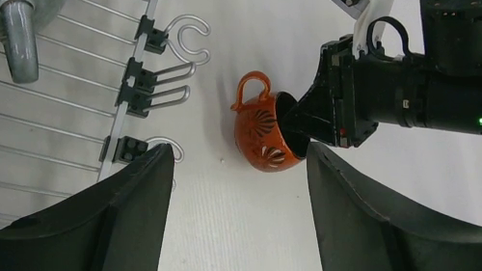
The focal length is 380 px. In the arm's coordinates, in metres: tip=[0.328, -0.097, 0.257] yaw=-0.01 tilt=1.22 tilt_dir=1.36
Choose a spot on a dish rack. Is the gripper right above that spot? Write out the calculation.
Dish rack: pixel (12, 149)
Spot straight below the gripper: (121, 191)
Gap right in the picture ≈ -0.094 m
Gap up in the picture ≈ 0.030 m
Picture right, in the arm's axes = (cos(yaw), sin(yaw)) = (cos(-0.01), sin(-0.01)) = (1.000, -0.010)
Picture up, in the arm's axes = (-sin(yaw), cos(yaw)) = (0.010, 1.000)
Move = gap right × picture right + gap up × picture up = -0.094 × (1.000, -0.010) + 0.030 × (0.010, 1.000) = (-0.094, 0.031) m
Goal = tip + move = (0.328, -0.097) + (-0.094, 0.031) = (0.234, -0.066) m
Distance to move = √((-0.094)² + 0.031²) = 0.099 m
Lined up (within 0.02 m)? 0.099 ≥ 0.02, so no
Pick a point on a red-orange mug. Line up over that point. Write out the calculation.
Red-orange mug: pixel (273, 149)
Spot straight below the gripper: (121, 191)
Gap right in the picture ≈ 0.129 m
Gap up in the picture ≈ 0.040 m
Picture right, in the arm's axes = (cos(yaw), sin(yaw)) = (cos(-0.01), sin(-0.01)) = (1.000, -0.010)
Picture up, in the arm's axes = (-sin(yaw), cos(yaw)) = (0.010, 1.000)
Move = gap right × picture right + gap up × picture up = 0.129 × (1.000, -0.010) + 0.040 × (0.010, 1.000) = (0.129, 0.039) m
Goal = tip + move = (0.328, -0.097) + (0.129, 0.039) = (0.457, -0.058) m
Distance to move = √(0.129² + 0.039²) = 0.135 m
Already lined up (within 0.02 m)? 0.135 ≥ 0.02, so no
